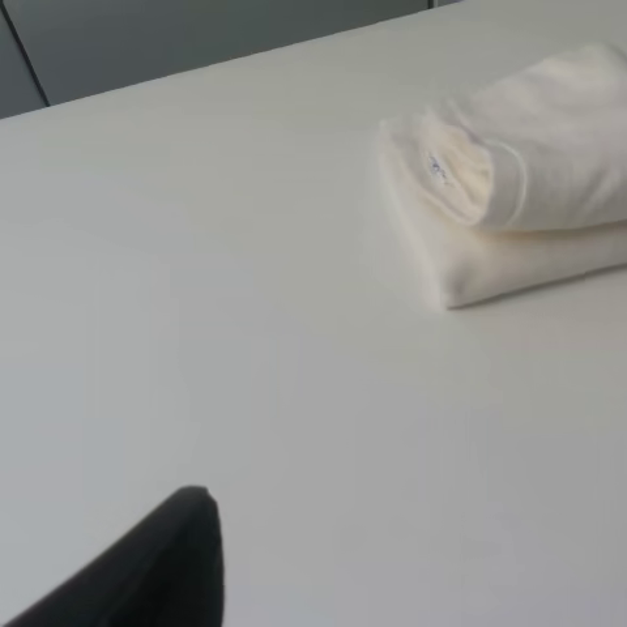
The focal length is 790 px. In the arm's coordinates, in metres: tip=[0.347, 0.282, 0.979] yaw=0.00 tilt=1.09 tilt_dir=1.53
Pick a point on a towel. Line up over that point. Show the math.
Towel: pixel (555, 173)
Going straight down, the gripper lands: below the image
Error right in the image ≈ 0.085 m
Error up in the image ≈ 0.292 m
Image right, in the arm's axes = (cos(yaw), sin(yaw)) = (cos(0.00), sin(0.00)) = (1.000, 0.000)
Image up, in the arm's axes = (-sin(yaw), cos(yaw)) = (0.000, 1.000)
Move = error right × image right + error up × image up = 0.085 × (1.000, 0.000) + 0.292 × (0.000, 1.000) = (0.085, 0.292) m
Target = tip + move = (0.347, 0.282) + (0.085, 0.292) = (0.432, 0.574) m
Distance to move = √(0.085² + 0.292²) = 0.304 m
Already lined up (within 0.02 m)? 0.304 ≥ 0.02, so no
